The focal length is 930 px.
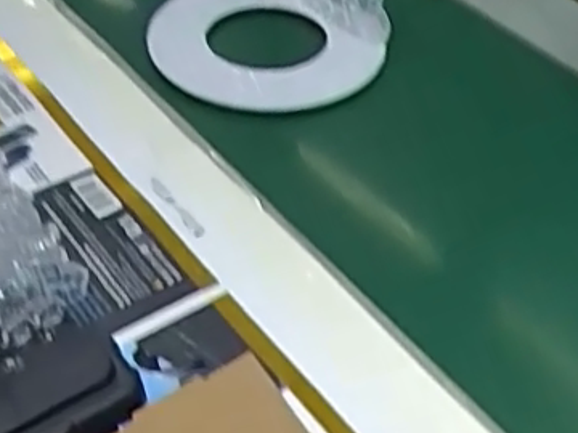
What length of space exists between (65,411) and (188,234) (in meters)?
0.169

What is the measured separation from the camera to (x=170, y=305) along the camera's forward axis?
22.09 inches

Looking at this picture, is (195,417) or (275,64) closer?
(195,417)

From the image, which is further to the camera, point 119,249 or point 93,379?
point 119,249

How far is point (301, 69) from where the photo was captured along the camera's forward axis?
762 millimetres

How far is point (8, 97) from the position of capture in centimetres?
71.7

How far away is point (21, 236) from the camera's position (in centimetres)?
51.0

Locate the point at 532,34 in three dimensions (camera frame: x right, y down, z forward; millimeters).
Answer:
(211, -159, 816)

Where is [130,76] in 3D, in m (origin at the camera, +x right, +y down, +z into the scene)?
(-0.124, -0.110, 0.718)

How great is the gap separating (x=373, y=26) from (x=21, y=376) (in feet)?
1.406

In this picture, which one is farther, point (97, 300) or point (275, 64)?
point (275, 64)

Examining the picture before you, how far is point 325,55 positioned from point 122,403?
1.279 feet

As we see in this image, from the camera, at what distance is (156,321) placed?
0.551 meters

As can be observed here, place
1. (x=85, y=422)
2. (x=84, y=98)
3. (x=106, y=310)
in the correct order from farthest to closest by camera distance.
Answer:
(x=84, y=98) → (x=106, y=310) → (x=85, y=422)

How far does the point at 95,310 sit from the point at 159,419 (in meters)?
0.103

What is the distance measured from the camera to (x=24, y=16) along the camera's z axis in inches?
31.36

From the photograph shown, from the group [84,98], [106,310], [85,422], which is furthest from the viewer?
[84,98]

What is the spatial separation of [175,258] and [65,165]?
12.1 centimetres

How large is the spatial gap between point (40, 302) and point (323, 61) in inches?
14.02

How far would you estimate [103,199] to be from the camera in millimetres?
626

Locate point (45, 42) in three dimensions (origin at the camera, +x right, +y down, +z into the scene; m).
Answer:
(-0.205, -0.147, 0.771)

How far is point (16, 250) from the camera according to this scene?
20.17 inches

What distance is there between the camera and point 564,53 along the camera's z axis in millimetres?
807
